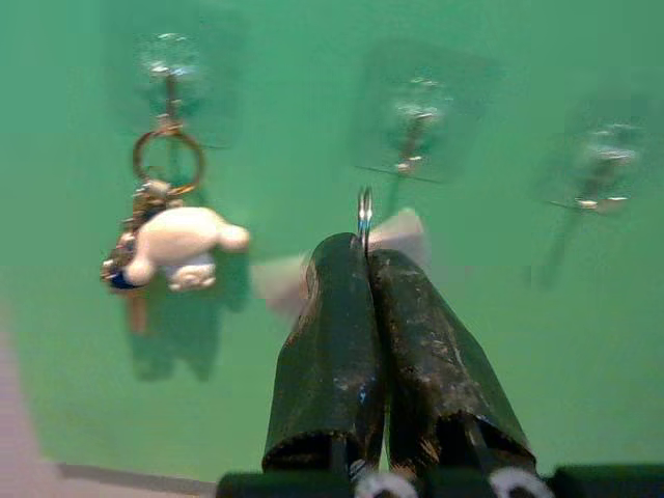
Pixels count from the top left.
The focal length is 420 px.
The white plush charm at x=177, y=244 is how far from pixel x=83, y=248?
Roughly 5.8cm in a straight line.
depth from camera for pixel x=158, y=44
The depth is 15.0cm.
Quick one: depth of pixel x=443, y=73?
The depth is 15.8cm.
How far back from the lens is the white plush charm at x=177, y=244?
It's 16.9cm away.
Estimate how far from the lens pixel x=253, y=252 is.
19.7cm or so.
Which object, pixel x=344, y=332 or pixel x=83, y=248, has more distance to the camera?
Pixel x=83, y=248 is more distant.
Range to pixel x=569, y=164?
The depth is 17.8cm.
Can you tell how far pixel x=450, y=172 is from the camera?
I'd estimate 17.9cm.
